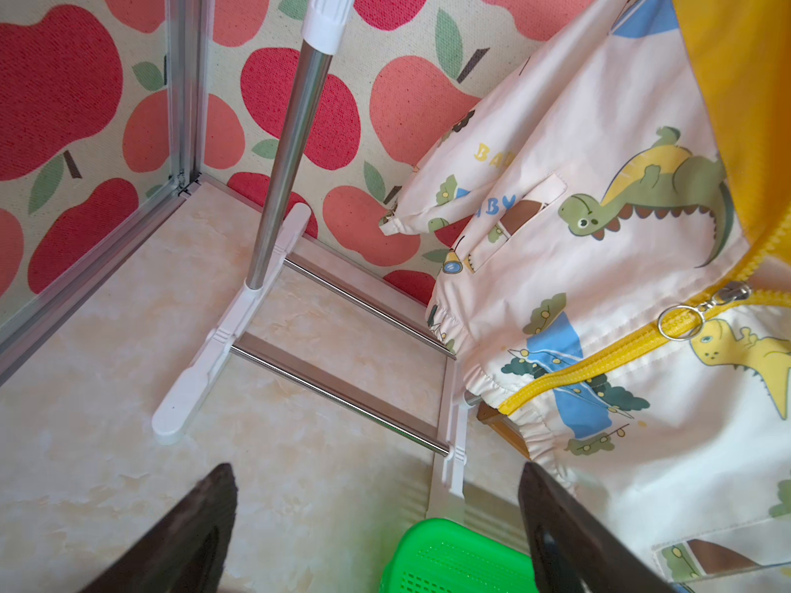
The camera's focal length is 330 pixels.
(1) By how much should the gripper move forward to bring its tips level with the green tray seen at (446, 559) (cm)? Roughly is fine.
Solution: ~15cm
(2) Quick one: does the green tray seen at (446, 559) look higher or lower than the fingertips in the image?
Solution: lower
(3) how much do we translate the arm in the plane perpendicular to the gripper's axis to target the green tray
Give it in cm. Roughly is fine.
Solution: 8cm to the right, then 35cm down
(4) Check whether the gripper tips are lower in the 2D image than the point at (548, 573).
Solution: no
